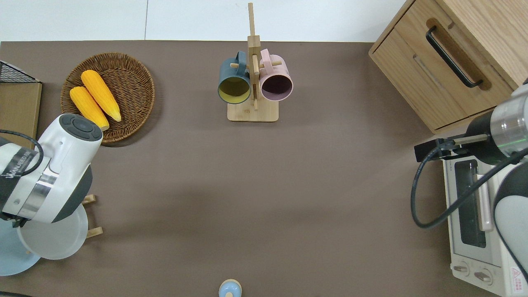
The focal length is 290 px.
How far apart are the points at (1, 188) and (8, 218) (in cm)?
27.7
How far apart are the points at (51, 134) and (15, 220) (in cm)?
29.5
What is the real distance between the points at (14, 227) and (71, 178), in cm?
33.1
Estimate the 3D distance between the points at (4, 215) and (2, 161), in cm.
27.3
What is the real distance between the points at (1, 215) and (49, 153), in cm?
24.3
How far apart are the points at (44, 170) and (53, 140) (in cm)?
5.7
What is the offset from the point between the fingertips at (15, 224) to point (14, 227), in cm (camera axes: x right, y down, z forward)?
0.8, 0.3, -1.3
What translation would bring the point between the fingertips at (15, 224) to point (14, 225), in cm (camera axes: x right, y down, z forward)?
1.2, -0.2, -1.6
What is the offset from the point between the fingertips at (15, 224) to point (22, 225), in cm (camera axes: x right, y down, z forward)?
2.0, 0.0, -0.7
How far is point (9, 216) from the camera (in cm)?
59.4
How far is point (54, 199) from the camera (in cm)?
42.5
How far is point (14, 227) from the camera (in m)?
0.63
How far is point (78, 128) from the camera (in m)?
0.47
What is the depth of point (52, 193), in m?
0.42
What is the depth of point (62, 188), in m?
0.43
